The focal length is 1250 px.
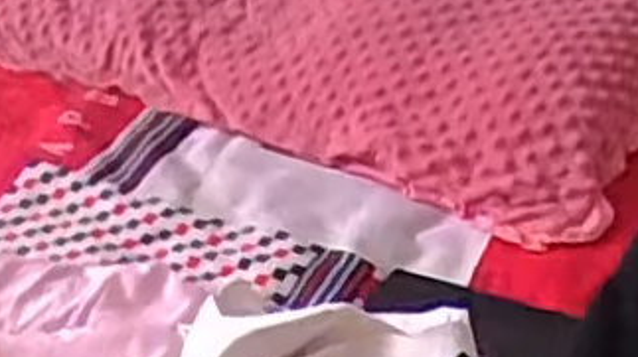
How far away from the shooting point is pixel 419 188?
1.000 metres

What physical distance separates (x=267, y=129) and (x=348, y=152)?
0.085 m

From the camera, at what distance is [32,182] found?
1.072 meters

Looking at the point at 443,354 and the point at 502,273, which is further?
the point at 502,273

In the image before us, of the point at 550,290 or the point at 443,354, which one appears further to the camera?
the point at 550,290

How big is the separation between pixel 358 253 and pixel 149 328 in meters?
0.201

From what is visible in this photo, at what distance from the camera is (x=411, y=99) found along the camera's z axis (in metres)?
1.044

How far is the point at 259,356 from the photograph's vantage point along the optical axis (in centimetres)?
78.2

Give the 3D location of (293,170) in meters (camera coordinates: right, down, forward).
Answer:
(-0.022, -0.007, 1.055)

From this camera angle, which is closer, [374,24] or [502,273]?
[502,273]

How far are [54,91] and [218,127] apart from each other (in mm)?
166

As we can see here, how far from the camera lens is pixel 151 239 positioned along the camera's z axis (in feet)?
3.301

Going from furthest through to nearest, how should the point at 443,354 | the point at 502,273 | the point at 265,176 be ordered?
the point at 265,176 > the point at 502,273 > the point at 443,354

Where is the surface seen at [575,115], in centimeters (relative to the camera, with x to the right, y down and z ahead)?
(20.6, -5.1, 100.1)

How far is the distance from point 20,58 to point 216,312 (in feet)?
1.635

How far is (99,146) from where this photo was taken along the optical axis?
110.0 cm

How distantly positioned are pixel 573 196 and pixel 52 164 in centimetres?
44.2

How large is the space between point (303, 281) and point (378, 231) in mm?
73

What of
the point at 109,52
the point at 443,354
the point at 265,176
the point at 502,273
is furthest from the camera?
the point at 109,52

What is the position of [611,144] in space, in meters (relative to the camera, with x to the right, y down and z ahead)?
(0.235, -0.027, 1.001)

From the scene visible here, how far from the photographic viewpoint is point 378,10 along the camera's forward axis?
1.122m

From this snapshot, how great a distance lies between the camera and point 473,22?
1.088m

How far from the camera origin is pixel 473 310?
882 millimetres
